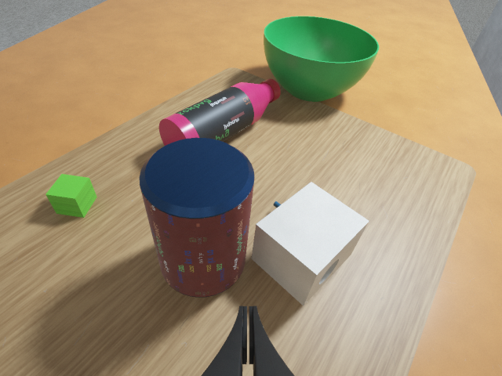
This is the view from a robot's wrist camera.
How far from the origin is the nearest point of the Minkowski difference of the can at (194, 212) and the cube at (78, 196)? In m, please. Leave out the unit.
0.09
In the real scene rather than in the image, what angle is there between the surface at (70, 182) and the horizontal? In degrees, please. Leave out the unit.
0
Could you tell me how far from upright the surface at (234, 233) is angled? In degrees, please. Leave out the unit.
0
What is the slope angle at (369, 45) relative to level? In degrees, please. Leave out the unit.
84
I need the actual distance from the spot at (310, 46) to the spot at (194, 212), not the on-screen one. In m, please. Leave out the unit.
0.44
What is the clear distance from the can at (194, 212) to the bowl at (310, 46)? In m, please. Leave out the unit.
0.22
